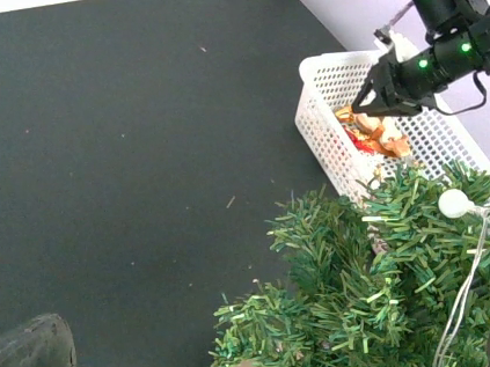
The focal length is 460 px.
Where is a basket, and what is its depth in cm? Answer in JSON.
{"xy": [334, 76], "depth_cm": 71.1}
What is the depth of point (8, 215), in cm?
46.3
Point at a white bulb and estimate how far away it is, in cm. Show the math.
Location: (455, 204)
Edge pixels: (444, 192), (463, 214)
Span in pixels = √((463 - 444)² + (214 - 192)²) = 29 px
Physical span ≈ 1.5 cm
Distance = focal length · physical span / span in pixels = 460 · 1.5 / 29 = 23.8 cm
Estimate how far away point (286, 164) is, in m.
0.673
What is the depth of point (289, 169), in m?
0.670
